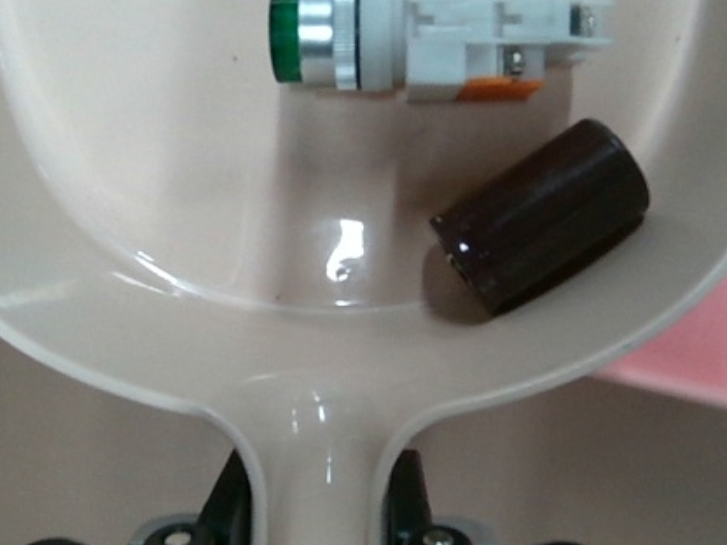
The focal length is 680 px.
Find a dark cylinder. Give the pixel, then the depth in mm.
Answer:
(544, 215), 174mm
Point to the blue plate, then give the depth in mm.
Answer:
I can't find the blue plate in this picture.
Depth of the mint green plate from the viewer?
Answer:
I can't answer that: there isn't a mint green plate in the photo.
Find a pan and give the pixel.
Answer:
(63, 93)
